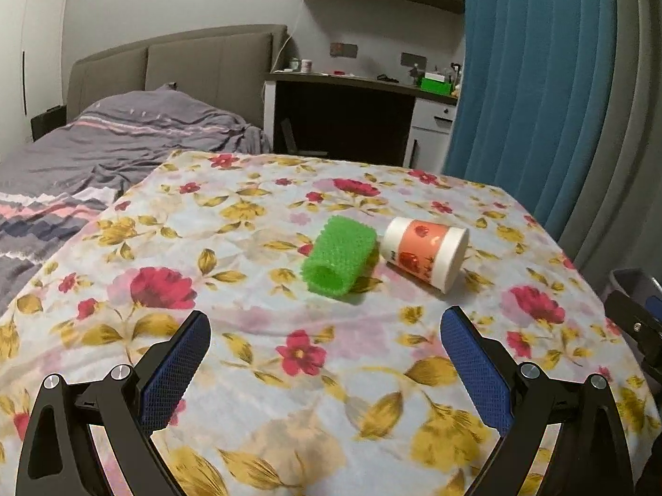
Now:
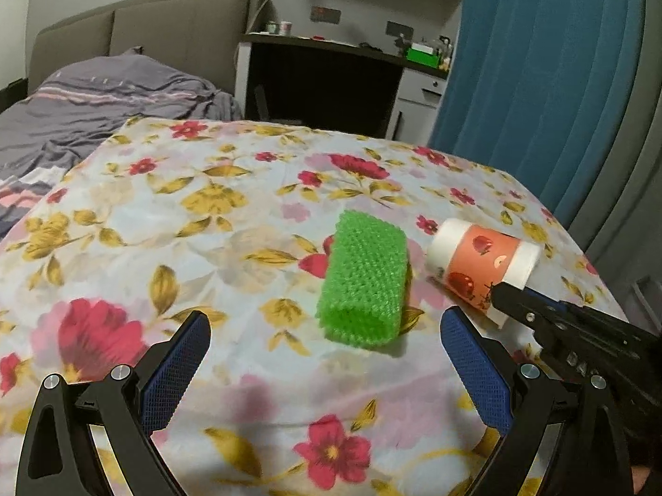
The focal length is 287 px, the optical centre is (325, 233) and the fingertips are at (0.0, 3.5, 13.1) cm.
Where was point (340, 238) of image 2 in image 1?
[324, 232]
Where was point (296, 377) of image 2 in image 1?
[285, 310]
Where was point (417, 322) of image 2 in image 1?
[375, 287]
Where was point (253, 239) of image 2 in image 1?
[268, 235]
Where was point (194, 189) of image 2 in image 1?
[229, 204]
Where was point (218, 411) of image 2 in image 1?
[233, 322]
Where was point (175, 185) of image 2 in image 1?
[215, 201]
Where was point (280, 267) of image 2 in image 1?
[285, 251]
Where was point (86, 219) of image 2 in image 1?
[149, 221]
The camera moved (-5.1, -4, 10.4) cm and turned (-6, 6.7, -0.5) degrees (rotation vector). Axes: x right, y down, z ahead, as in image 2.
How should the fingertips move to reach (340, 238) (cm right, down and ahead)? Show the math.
Same point in image 1: (324, 232)
Lens distortion: small
Corrected for the turn = (324, 232) rotated by (6, -6.7, 0.5) degrees = (290, 202)
Shift in x = 290 - 340 = -50 px
Pixels from centre = 290 - 325 = -35 px
Depth = (focal length * move right - pixels from centre * move ahead) / shift = (287 * (-5.1) - (-35) * 10.4) / (-50) = (-1463.7 - (-364)) / (-50) = -1099.7 / (-50) = 22.0 cm
Right of the camera = (x - centre x) * depth / focal length = (340 - 325) * 22.0 / 287 = 1.1 cm
Down from the camera = (y - centre y) * depth / focal length = (238 - 233) * 22.0 / 287 = 0.4 cm
From the fingertips = (right, down, depth) - fingertips = (1.1, 0.4, 22.0) - (0.0, 3.5, 13.1) = (1.1, -3.1, 8.9) cm
Would closing now pinch that exact spot? no
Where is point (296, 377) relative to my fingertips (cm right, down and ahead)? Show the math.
Same point in image 1: (285, 310)
Lens distortion: too large to triangulate
Depth by eye: about 14.9 cm
Right of the camera: about -1.6 cm
Down from the camera: about 8.3 cm
From the fingertips = (right, down, depth) - fingertips = (-1.6, 8.3, 14.9) - (0.0, 3.5, 13.1) = (-1.6, 4.8, 1.8) cm
Would closing now pinch that exact spot? no
